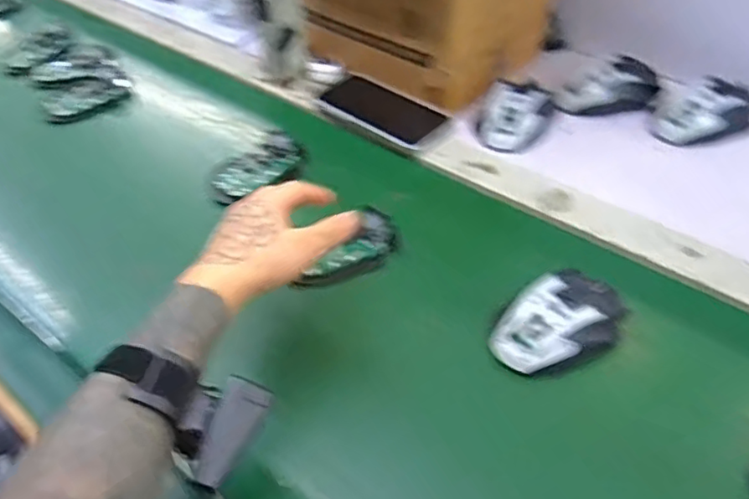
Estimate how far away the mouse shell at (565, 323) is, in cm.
49.6
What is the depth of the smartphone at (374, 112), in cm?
71.3
